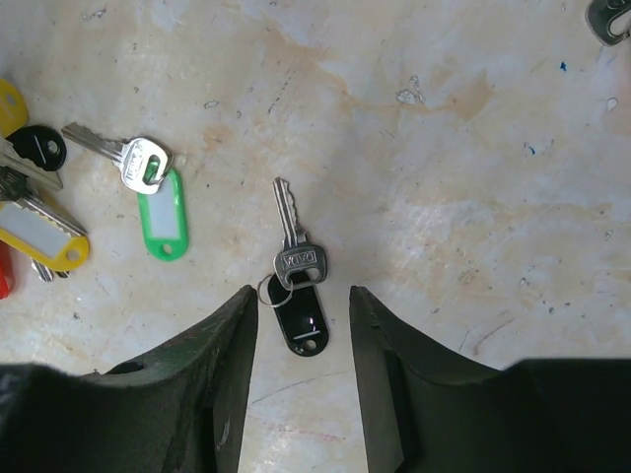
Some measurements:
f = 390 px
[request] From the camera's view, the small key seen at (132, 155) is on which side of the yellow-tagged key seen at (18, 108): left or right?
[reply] Right
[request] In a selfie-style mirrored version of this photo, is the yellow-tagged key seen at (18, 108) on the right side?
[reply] Yes
